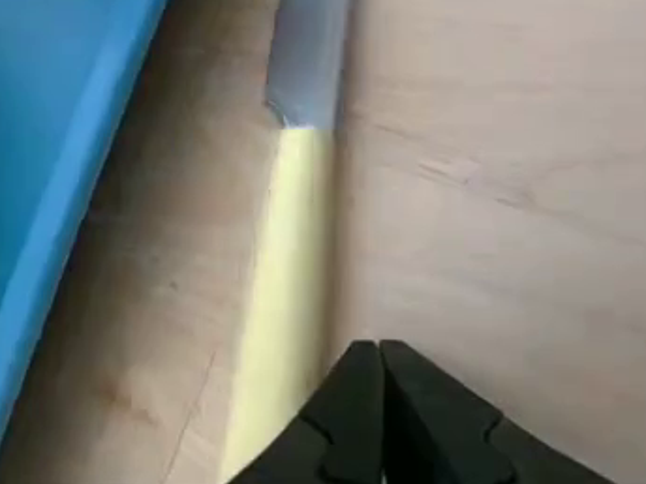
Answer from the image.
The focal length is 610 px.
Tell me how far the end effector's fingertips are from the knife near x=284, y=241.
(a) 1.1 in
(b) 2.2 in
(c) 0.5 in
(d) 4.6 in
a
